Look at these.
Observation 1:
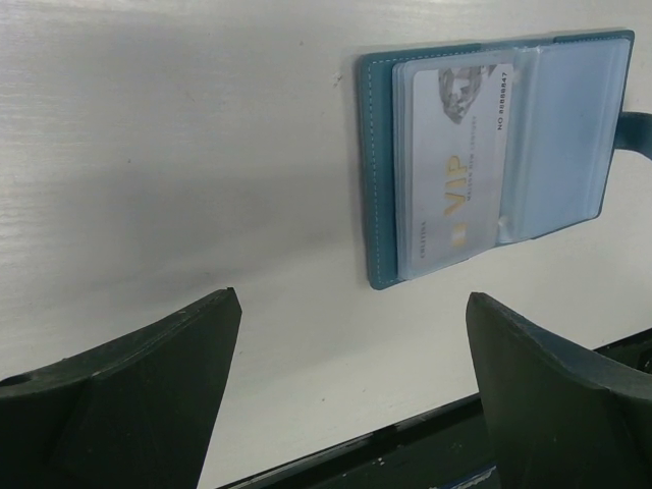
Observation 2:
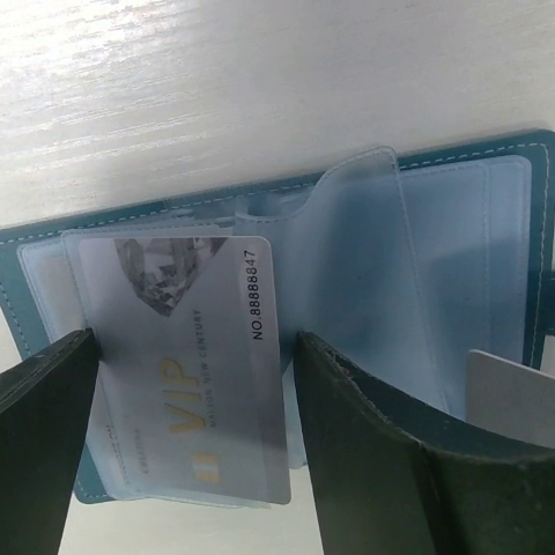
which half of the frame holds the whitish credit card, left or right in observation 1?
Right
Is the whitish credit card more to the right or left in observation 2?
Left
